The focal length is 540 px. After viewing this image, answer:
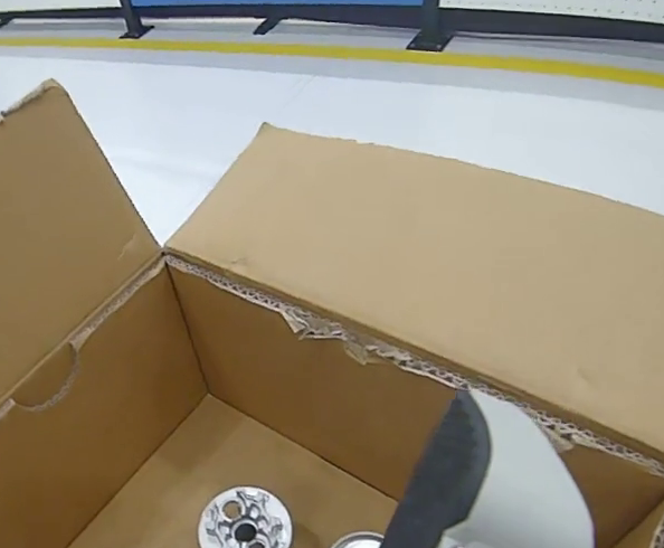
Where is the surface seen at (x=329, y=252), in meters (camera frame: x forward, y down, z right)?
(0.324, -0.010, -0.002)

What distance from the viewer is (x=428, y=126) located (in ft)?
6.286

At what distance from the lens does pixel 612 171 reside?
1697 millimetres

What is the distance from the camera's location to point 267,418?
417 mm

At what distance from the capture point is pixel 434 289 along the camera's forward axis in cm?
29.7

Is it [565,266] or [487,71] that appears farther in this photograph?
[487,71]

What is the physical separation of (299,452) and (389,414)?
0.384 ft

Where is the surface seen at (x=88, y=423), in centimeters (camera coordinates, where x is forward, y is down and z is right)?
(33.0, 10.0, -16.0)

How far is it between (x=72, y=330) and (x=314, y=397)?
16.3cm

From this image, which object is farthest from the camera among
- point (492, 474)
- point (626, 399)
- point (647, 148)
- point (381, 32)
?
point (381, 32)

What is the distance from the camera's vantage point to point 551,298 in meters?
0.284

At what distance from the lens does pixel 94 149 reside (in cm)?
30.8

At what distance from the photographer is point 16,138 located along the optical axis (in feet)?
0.892

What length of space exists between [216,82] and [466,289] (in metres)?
2.193

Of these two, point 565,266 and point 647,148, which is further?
point 647,148

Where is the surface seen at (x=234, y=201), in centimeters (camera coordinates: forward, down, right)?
(36.5, -4.5, -6.4)

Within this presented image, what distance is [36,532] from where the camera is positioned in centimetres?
31.3

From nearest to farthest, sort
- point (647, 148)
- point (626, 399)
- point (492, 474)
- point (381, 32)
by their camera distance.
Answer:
point (492, 474) < point (626, 399) < point (647, 148) < point (381, 32)

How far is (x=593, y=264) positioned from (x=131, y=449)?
31.3 cm

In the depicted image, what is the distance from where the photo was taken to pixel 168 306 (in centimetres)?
36.7

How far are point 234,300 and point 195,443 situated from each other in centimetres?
15.1

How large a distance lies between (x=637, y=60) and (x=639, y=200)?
2.420 ft

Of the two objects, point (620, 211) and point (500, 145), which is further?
point (500, 145)
